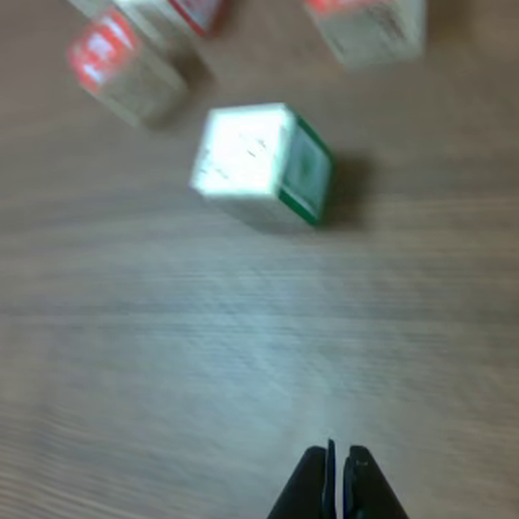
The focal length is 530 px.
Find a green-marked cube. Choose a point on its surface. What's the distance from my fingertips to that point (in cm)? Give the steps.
Where the fingertips would meet: pixel (337, 471), depth ≈ 9.5 cm
Green-marked cube: pixel (262, 178), depth ≈ 16.1 cm
Forward = object depth − fingertip depth = 16.1 − 9.5 = 6.6 cm
Right of the fingertips ≈ -2.3 cm
Down from the fingertips ≈ -6.5 cm
Distance = √(forward² + right² + down²) = √(6.6² + (-2.3)² + (-6.5)²) = 9.5 cm
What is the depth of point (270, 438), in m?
0.168
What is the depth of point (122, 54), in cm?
21.5
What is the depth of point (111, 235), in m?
0.228
